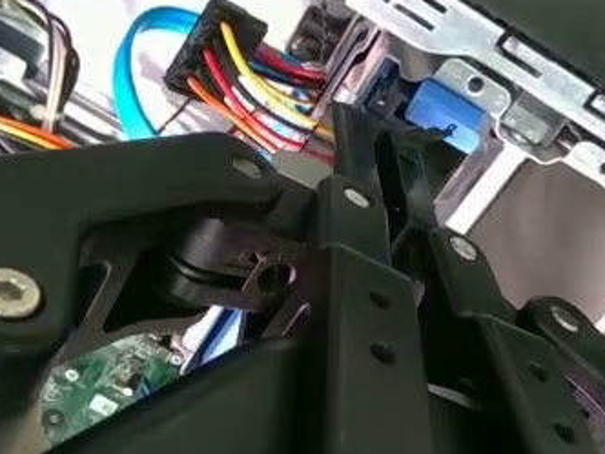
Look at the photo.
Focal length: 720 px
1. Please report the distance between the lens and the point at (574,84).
approx. 0.142 m
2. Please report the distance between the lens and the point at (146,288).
approx. 0.108 m
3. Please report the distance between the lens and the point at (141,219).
approx. 0.093 m
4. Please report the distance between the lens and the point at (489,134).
approx. 0.168 m
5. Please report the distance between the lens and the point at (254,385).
approx. 0.080 m
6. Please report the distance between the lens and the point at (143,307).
approx. 0.106 m
